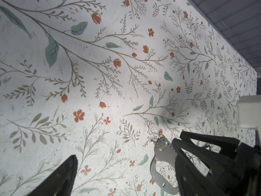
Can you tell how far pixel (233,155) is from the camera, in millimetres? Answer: It's about 171 mm away.
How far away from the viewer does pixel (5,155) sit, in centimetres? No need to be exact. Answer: 12 cm, roughly.
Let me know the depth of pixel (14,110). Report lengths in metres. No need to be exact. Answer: 0.13 m, roughly.
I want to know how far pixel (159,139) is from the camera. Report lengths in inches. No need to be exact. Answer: Estimated at 10 in.
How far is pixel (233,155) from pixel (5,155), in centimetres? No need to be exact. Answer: Roughly 30 cm in a straight line.
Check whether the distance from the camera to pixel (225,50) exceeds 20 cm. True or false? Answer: true
